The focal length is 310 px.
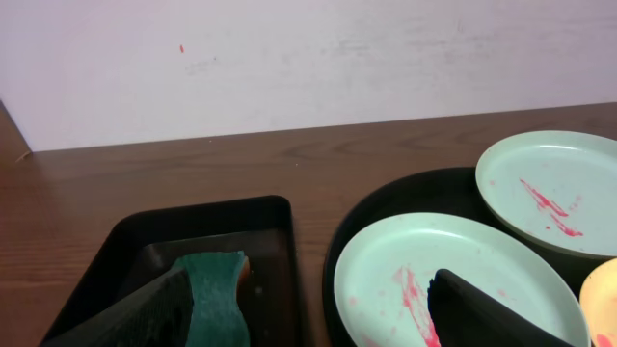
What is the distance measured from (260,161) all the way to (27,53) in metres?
0.43

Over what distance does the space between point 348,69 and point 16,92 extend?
0.59m

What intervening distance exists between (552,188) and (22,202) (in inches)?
28.06

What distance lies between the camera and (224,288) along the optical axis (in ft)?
0.88

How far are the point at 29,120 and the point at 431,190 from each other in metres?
0.71

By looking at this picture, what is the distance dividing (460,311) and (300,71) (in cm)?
52.4

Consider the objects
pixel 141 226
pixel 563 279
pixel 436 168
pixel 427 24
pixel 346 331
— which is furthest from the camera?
pixel 427 24

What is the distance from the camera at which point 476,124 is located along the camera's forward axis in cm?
56.6

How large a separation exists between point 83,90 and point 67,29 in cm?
9.9

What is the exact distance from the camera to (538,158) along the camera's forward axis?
0.39m

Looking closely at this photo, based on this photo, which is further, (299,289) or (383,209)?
(383,209)

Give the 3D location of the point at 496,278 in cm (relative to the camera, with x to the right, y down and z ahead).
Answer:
(16.6, 9.3, 27.7)

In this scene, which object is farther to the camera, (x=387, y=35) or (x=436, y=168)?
(x=387, y=35)

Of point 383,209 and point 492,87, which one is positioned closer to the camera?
point 383,209

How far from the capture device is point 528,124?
550mm

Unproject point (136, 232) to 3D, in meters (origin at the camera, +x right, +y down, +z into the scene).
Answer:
(-0.191, 0.064, 0.341)

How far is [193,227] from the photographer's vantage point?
0.35m

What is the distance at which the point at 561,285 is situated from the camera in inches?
9.67

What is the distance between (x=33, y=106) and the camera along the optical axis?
56.2 centimetres

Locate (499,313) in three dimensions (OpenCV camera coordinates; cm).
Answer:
(4.1, 3.1, 6.8)

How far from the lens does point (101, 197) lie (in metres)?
0.46

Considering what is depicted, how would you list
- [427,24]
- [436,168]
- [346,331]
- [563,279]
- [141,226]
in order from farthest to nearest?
1. [427,24]
2. [436,168]
3. [141,226]
4. [563,279]
5. [346,331]

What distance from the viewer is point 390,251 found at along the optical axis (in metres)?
0.31
